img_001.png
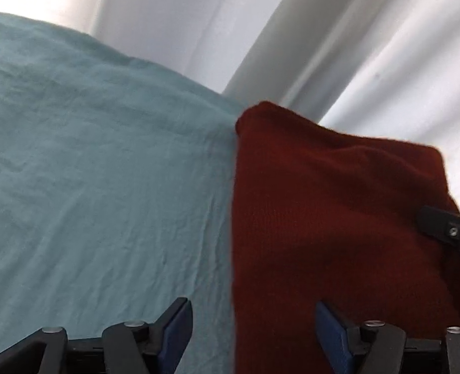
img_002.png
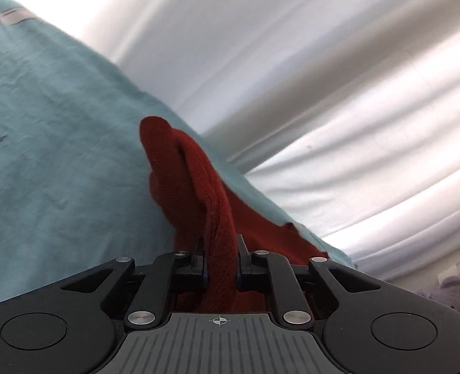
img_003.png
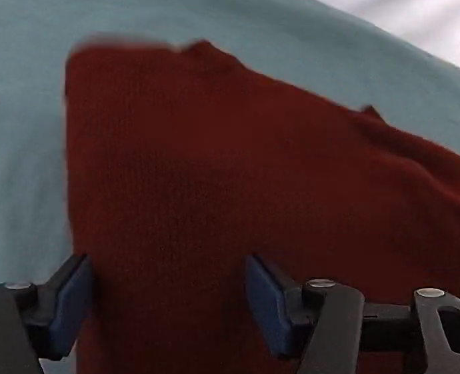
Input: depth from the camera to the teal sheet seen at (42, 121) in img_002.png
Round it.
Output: 20cm.
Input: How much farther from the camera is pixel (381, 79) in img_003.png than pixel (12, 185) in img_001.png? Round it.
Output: 20cm.
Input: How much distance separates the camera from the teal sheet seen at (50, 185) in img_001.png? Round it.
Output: 24cm.
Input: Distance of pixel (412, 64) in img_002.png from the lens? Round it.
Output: 32cm.
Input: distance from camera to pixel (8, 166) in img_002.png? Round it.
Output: 16cm.
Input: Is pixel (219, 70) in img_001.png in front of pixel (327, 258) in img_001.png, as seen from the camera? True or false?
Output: False.
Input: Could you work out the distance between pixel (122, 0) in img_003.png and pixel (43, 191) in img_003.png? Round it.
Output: 17cm.
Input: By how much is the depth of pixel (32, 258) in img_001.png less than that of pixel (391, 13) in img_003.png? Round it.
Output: 39cm.
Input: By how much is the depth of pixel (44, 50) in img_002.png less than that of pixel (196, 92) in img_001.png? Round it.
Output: 17cm.
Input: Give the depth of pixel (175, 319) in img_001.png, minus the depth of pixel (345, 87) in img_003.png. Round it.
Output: -27cm.
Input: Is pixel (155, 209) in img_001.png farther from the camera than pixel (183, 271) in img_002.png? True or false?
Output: True.
